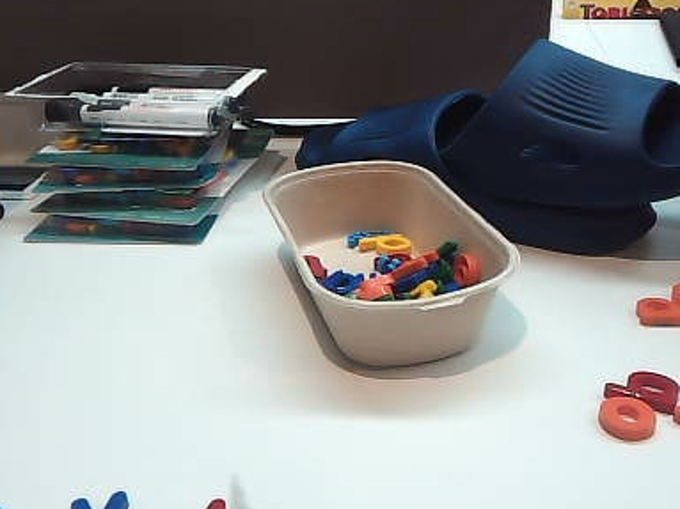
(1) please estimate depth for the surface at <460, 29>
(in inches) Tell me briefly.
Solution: Relative to the camera, the surface at <460, 29> sits at a depth of 26.6 in.
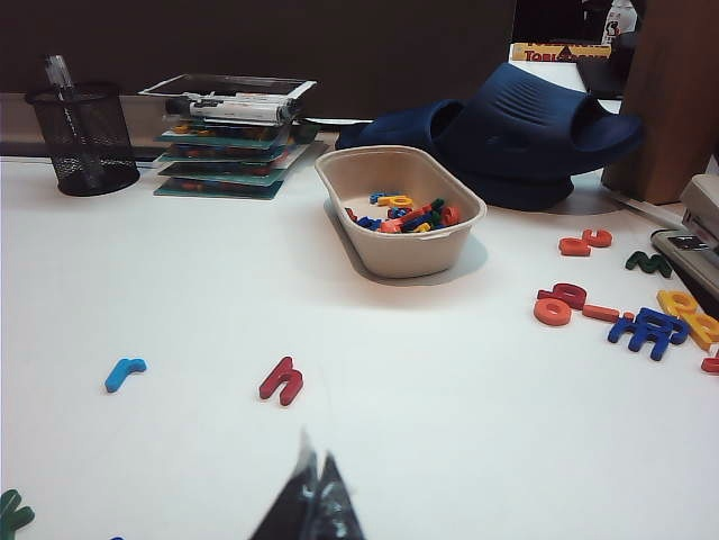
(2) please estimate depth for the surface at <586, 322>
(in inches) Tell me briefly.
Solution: Relative to the camera, the surface at <586, 322> sits at a depth of 13.8 in.
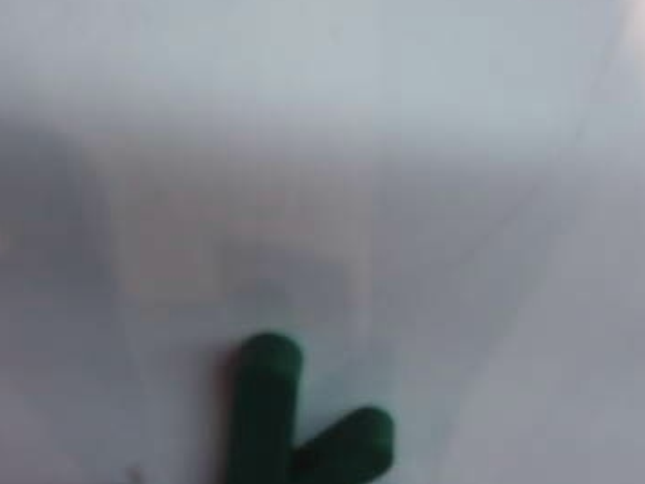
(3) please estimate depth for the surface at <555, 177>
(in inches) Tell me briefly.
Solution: Relative to the camera, the surface at <555, 177> sits at a depth of 2.9 in.
